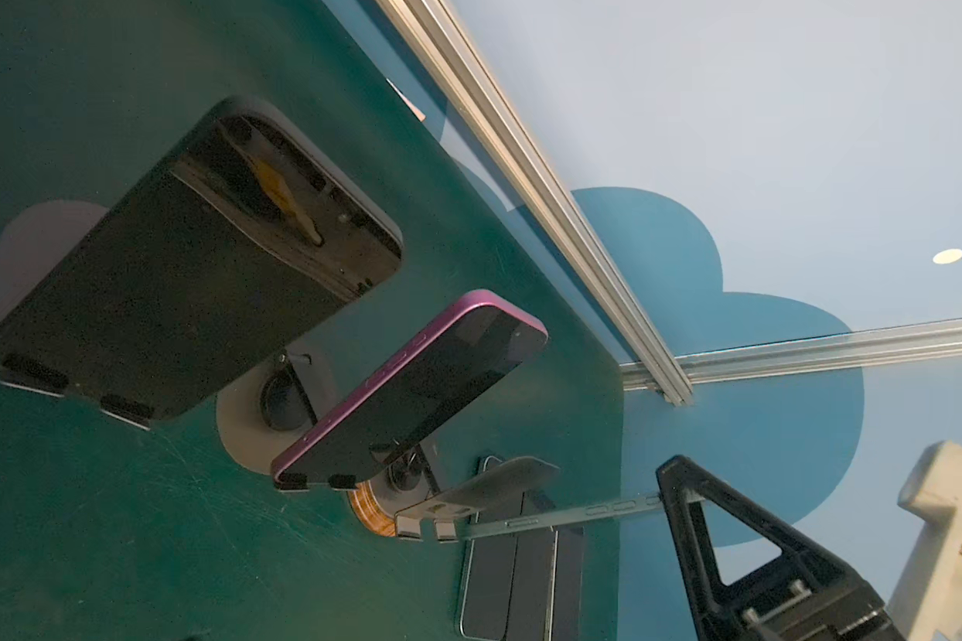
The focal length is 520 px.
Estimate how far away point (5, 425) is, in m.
0.21
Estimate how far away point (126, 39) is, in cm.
26.9
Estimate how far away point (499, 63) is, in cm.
42.2
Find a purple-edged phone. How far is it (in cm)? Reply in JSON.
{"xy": [486, 335], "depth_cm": 23.4}
